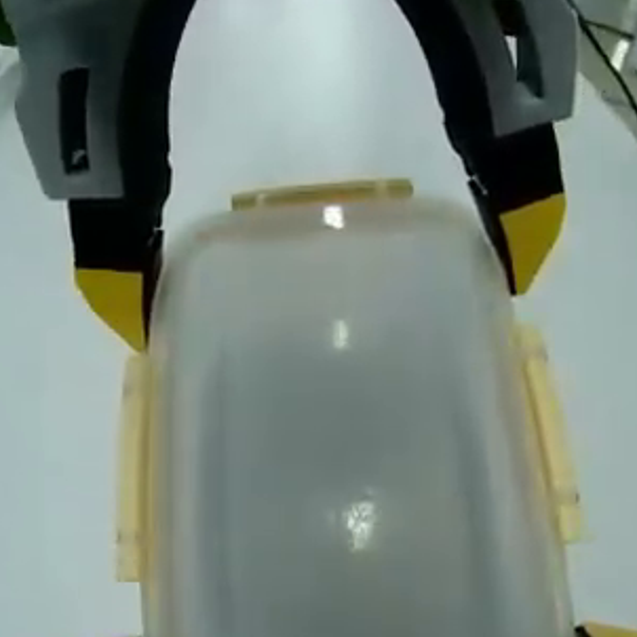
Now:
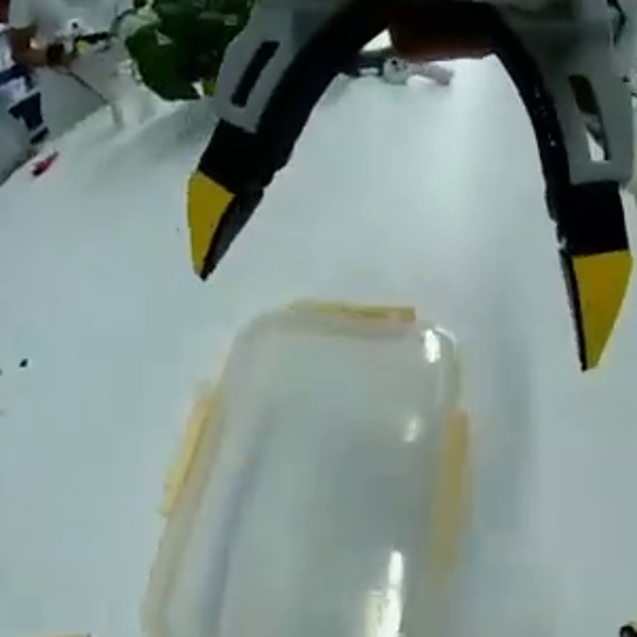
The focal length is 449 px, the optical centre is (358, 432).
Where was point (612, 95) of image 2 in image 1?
moved
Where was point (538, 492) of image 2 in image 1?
[576, 384]
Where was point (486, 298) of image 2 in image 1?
[446, 162]
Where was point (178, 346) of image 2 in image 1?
[75, 303]
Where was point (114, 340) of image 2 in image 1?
out of view
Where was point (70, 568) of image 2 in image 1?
[36, 636]
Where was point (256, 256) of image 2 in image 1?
hidden
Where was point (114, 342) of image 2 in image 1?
out of view
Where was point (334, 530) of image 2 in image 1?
[352, 492]
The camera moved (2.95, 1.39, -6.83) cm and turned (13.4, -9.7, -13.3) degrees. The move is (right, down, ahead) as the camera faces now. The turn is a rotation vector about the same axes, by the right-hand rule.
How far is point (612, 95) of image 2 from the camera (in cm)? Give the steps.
Same point in image 1: it moved, so can't triangulate
Depth by eye: about 8.8 cm
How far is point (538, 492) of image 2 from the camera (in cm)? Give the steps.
Same point in image 1: (576, 384)
Lens distortion: too large to triangulate
Depth by eye: about 23.9 cm
